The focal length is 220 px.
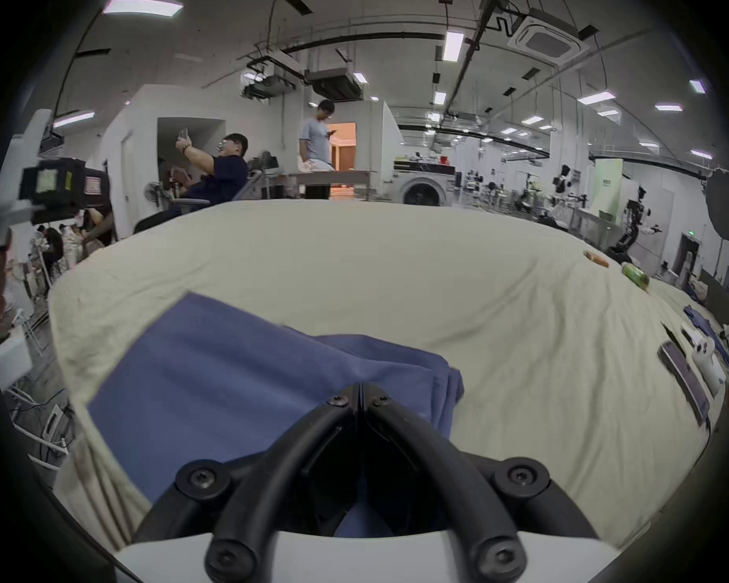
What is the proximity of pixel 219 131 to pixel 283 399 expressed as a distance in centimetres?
642.7

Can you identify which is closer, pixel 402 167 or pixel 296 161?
pixel 402 167

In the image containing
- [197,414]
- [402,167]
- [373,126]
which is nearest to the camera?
[197,414]

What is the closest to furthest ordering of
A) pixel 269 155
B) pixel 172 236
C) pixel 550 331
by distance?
pixel 550 331
pixel 172 236
pixel 269 155

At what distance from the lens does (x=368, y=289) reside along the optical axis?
27.6 cm

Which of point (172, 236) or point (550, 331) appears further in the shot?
point (172, 236)

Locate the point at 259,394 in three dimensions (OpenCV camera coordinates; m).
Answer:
(-0.094, 0.093, 0.175)

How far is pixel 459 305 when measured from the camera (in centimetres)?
24.6

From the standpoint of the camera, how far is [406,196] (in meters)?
2.022

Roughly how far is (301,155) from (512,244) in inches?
103.25

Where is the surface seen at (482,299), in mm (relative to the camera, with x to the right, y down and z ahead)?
(148, 10, 258)

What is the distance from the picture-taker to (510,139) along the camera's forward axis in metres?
5.705

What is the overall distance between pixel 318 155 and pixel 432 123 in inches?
262.46

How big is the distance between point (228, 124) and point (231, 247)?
6043 millimetres

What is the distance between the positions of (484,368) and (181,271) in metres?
0.465

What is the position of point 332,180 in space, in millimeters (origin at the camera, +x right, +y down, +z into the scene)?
(-316, -1089, 2021)

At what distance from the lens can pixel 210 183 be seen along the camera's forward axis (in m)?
1.182

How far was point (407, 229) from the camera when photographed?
0.543 metres

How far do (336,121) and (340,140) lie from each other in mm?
655

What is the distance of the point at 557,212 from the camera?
131.79 inches

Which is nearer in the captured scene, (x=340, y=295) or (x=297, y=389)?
(x=297, y=389)

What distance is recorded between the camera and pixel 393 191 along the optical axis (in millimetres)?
1996

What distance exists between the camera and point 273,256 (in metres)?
0.371
